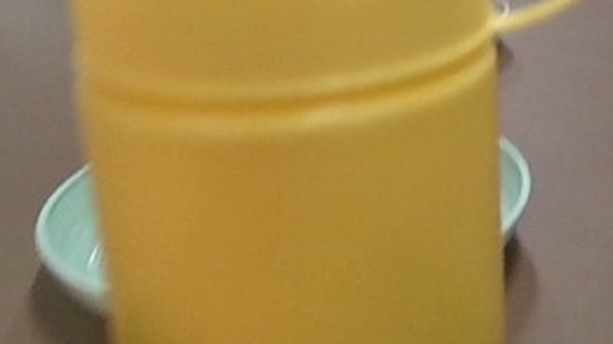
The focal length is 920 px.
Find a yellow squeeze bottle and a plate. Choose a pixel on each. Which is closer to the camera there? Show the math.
Yellow squeeze bottle: pixel (281, 12), depth ≈ 11.0 cm
Plate: pixel (67, 239), depth ≈ 35.5 cm
Comparison: 11.0 < 35.5
Answer: yellow squeeze bottle
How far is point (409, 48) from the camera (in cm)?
11.6
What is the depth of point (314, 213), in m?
0.117
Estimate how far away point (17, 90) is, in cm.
61.9
